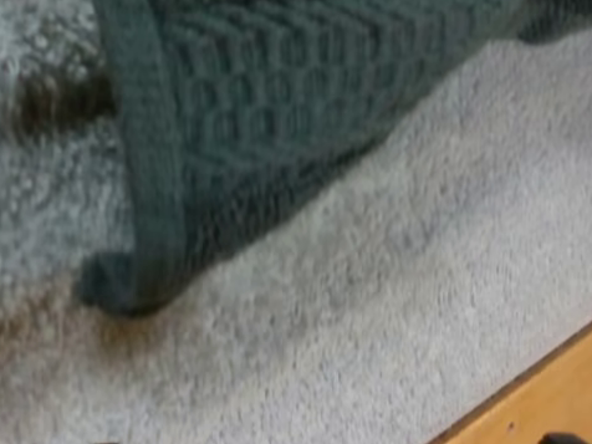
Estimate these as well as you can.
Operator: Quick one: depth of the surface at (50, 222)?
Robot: 135 mm
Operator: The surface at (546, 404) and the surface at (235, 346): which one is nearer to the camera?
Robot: The surface at (235, 346)
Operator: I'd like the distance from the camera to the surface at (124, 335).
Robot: 153 mm
